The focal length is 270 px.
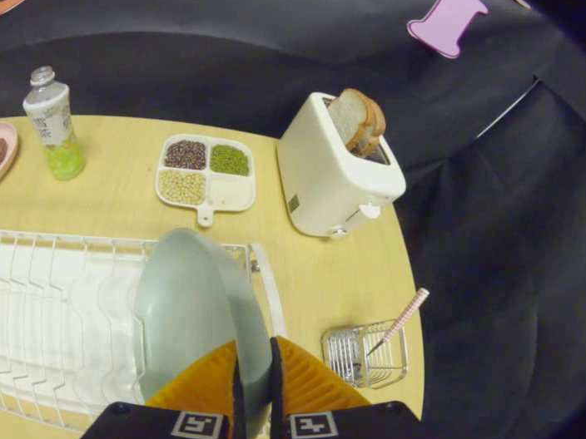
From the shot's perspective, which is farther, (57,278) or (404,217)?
(404,217)

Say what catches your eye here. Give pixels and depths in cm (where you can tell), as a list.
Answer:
- white toaster (331, 176): 36.3 cm
- pale green plate (186, 313)
- pink checked handle (404, 318): 29.3 cm
- wooden table (111, 189): 36.2 cm
- drink bottle (52, 126): 22.3 cm
- white wire dish rack (27, 322)

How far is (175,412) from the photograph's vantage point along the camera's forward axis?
0.055 meters

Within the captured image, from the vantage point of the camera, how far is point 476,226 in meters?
0.715

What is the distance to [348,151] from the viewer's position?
37.3 centimetres

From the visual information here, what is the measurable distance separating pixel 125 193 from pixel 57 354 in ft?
1.000

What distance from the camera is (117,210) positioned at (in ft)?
1.147

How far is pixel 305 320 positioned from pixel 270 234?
0.573ft

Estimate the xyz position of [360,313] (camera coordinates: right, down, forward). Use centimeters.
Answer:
(12.7, 19.0, 44.7)

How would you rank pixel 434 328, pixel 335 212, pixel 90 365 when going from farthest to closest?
pixel 434 328 → pixel 335 212 → pixel 90 365

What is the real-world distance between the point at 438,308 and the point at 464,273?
0.528ft

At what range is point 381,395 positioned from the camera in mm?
370

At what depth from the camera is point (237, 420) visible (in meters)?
0.062

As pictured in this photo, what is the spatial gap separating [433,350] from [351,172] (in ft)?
2.545

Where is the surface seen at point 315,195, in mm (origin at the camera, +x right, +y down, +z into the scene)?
(34, -40, 396)

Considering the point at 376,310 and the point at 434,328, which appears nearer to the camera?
the point at 376,310

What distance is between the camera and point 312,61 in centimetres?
47.9

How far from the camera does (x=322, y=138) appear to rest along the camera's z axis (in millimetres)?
388
